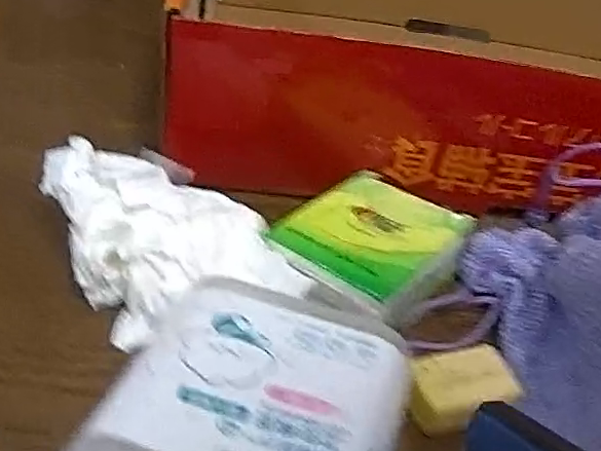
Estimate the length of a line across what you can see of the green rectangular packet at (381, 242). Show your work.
Actual span ≈ 5.7 cm
Edge pixels: (300, 206), (452, 275)
Span in pixels = √((452 - 300)² + (275 - 206)²) = 167 px
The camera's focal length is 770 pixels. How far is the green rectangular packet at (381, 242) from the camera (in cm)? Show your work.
Depth = focal length · actual span / span in pixels = 770 · 5.7 / 167 = 26.3 cm
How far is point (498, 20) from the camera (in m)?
0.477
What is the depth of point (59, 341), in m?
0.229
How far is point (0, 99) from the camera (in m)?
0.357
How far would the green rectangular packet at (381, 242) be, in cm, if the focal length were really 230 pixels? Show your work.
Depth = focal length · actual span / span in pixels = 230 · 5.7 / 167 = 7.9 cm
